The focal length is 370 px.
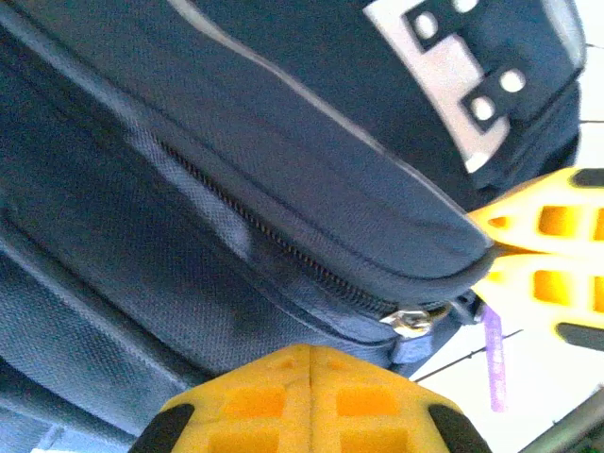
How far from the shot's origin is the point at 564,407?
37.5 cm

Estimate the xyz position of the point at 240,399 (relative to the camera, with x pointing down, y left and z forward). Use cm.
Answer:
(3.3, 1.2, 7.1)

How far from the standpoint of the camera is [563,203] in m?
0.109

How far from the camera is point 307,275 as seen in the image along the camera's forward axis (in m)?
0.103

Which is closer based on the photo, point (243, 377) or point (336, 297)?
point (243, 377)

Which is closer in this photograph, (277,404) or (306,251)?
(277,404)

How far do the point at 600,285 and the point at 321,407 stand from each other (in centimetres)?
9.4

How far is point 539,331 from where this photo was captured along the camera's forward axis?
0.362 feet

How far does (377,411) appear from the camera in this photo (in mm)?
72

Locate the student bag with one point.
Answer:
(189, 189)

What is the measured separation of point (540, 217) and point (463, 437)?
8.6cm

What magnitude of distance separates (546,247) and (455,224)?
0.027m

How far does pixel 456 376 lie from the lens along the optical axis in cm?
30.1

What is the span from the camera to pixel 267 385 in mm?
72

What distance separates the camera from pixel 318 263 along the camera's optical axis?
0.101 m

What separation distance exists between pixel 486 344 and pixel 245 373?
0.303 m

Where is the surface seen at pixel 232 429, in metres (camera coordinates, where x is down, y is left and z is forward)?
(0.032, 0.011, 0.059)

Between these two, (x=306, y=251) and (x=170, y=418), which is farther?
(x=306, y=251)
